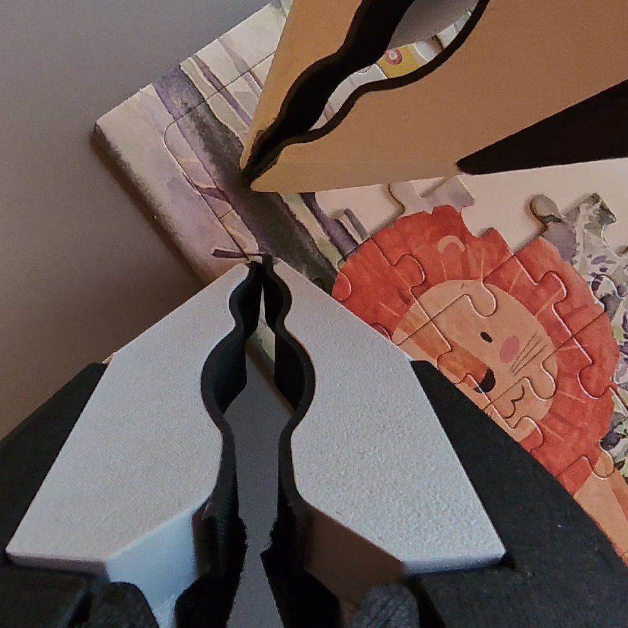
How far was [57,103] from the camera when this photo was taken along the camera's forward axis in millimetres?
147

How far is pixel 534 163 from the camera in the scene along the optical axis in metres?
0.10

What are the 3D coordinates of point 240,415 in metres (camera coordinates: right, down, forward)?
(-0.023, 0.030, 0.154)

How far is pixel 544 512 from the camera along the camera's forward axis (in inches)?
2.88

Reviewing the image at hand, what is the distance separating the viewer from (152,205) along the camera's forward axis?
151 mm

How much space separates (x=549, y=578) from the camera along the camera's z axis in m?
0.07

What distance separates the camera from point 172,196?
15.2cm

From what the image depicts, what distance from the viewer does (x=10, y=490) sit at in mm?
69

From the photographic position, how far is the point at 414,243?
0.543 ft

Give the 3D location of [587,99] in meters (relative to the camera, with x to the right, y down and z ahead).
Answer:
(0.044, -0.036, 0.093)

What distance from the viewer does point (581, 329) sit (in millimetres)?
174
